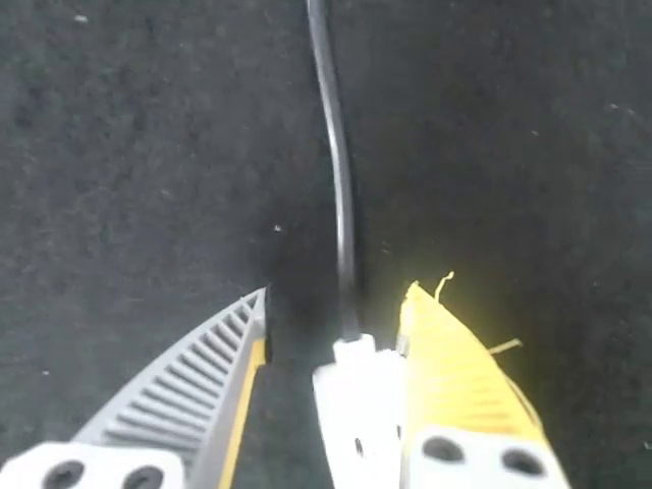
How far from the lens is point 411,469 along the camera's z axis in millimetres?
71

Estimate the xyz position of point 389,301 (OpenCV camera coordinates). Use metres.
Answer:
(0.024, 0.020, 0.148)

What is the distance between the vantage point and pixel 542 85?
0.15 m

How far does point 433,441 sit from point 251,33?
0.12 meters

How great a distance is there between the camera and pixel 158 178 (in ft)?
0.46

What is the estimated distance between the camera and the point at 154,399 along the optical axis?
8.8cm

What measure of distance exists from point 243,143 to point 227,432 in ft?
0.28

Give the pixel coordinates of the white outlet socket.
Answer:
(357,406)

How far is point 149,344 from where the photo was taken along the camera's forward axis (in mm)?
142

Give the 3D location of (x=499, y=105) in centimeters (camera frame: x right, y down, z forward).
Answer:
(6.0, -4.3, 15.1)

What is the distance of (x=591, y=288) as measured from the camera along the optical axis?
155 mm

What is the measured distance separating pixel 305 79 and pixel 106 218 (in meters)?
0.07

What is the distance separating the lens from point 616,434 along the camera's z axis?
0.518 feet

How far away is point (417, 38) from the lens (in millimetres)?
147

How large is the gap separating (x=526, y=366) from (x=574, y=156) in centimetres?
7.1
